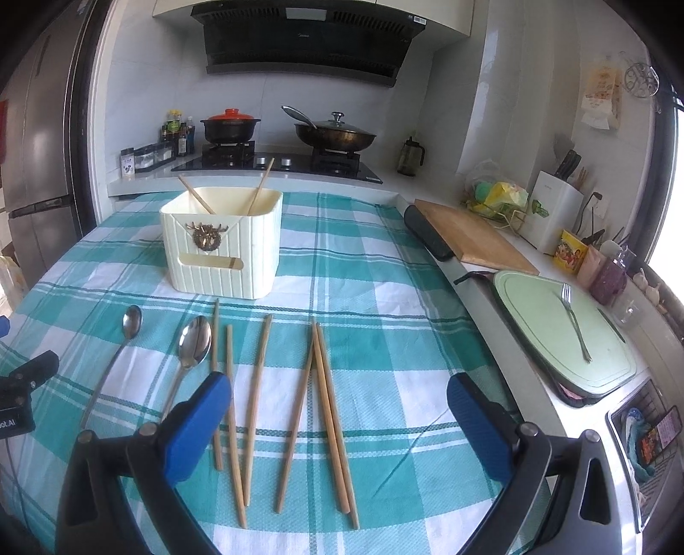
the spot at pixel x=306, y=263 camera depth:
44.8 cm
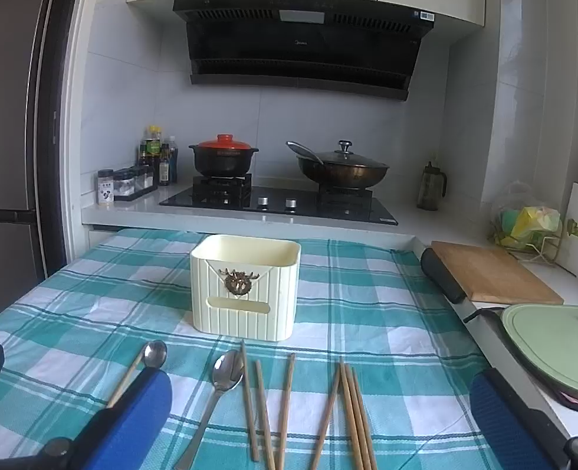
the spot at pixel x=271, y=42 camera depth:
123.9 cm
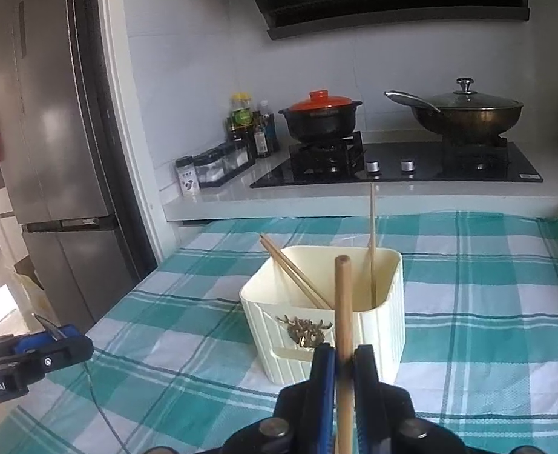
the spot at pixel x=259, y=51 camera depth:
133.6 cm
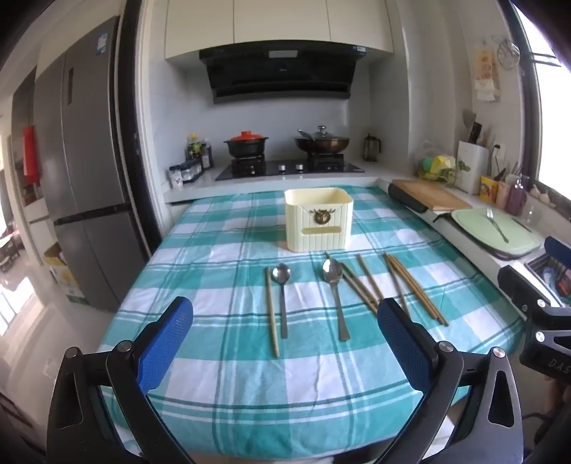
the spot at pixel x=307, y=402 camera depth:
22.4 cm
